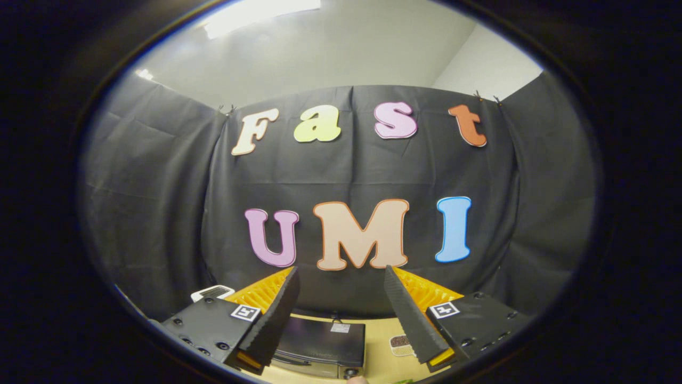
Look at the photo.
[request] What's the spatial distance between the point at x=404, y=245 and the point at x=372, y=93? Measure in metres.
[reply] 0.814 metres
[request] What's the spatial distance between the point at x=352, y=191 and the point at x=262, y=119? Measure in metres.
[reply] 0.685 metres
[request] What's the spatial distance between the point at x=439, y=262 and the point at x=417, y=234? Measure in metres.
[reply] 0.172 metres
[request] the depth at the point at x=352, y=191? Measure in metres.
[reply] 0.668 metres
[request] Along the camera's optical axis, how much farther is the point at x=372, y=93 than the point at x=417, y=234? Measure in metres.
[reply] 0.104 metres
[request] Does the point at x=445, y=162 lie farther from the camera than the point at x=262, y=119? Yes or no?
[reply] No
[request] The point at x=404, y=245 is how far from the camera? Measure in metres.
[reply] 0.615 metres
